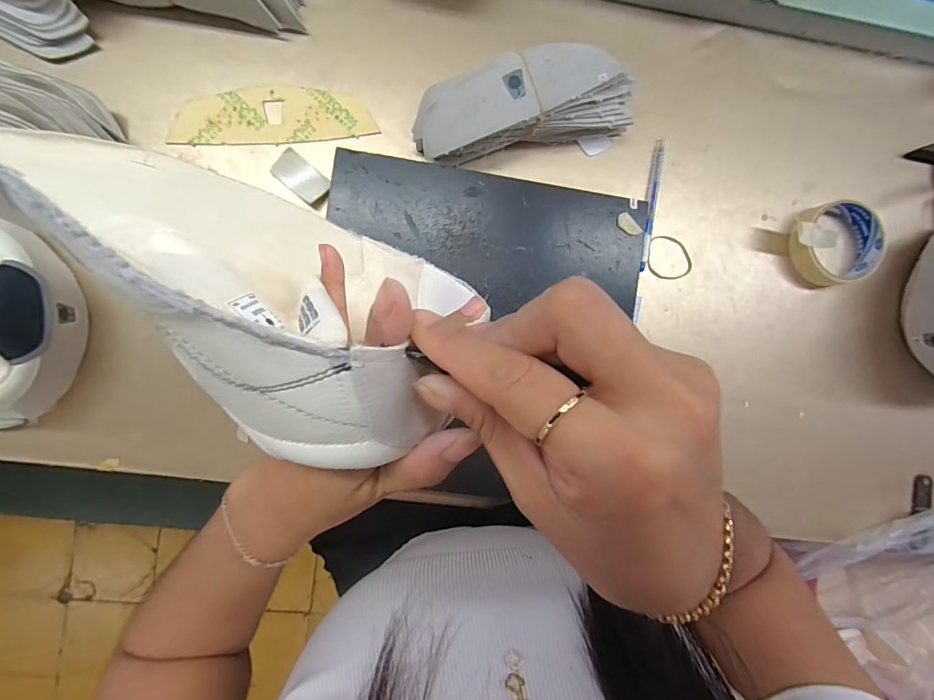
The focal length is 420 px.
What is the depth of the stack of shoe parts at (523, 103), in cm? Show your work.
Opposite edges: (414, 121), (633, 80)
Actual size ≈ 20.7 cm
Size in the image = √((633 − 414)² + (121 − 80)²) = 223 px
Distance from the camera = focal length × actual size ÷ size in the image = 420 × 20.7 ÷ 223 = 39.0 cm
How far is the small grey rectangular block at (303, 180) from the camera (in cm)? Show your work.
Opposite edges: (278, 158), (326, 198)
Actual size ≈ 6.0 cm
Size in the image = √((326 − 278)² + (198 − 158)²) = 62 px
Distance from the camera = focal length × actual size ÷ size in the image = 420 × 6.0 ÷ 62 = 40.6 cm
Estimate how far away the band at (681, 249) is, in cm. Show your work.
Opposite edges: (646, 263), (692, 263)
Actual size ≈ 4.8 cm
Size in the image = 692 − 646 = 46 px
Distance from the camera = focal length × actual size ÷ size in the image = 420 × 4.8 ÷ 46 = 43.8 cm
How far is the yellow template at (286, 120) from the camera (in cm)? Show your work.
Opposite edges: (168, 131), (378, 127)
Actual size ≈ 20.2 cm
Size in the image = √((378 − 168)² + (131 − 127)²) = 210 px
Distance from the camera = focal length × actual size ÷ size in the image = 420 × 20.2 ÷ 210 = 40.4 cm
